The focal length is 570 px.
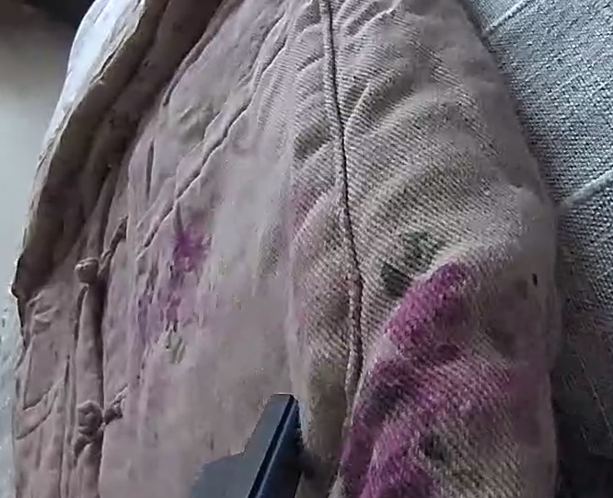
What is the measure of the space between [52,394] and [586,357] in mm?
426

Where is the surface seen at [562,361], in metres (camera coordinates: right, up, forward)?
(0.055, -0.025, 0.112)

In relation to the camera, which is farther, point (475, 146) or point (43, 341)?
point (43, 341)

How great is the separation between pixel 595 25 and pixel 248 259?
0.12m

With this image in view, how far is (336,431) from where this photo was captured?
10.2cm

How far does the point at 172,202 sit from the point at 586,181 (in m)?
0.19

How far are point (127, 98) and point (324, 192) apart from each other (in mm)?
313

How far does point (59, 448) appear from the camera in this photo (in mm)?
362

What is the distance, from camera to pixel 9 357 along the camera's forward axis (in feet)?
2.90

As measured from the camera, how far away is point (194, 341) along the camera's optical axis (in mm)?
195

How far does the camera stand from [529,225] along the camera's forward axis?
95mm

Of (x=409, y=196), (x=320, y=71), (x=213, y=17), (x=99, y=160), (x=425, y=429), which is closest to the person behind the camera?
(x=425, y=429)

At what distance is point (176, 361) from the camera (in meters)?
0.20

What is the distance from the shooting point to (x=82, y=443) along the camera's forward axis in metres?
0.31

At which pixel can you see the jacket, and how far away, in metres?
(247, 187), 0.193 metres

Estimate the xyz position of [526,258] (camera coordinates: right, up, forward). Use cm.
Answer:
(3.7, -0.2, 9.0)

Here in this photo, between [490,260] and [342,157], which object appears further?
[342,157]

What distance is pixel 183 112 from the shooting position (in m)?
0.29
